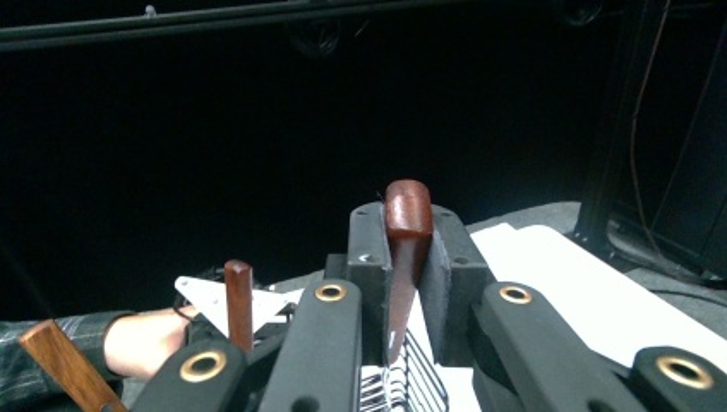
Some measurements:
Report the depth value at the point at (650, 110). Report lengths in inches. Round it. ~50 in
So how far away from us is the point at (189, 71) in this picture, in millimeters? ~900 mm
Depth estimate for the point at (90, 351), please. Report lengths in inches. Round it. ~13 in
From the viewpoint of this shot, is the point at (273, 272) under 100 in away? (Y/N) Y
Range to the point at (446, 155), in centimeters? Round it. ~122 cm
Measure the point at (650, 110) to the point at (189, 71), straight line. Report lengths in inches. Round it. ~57 in
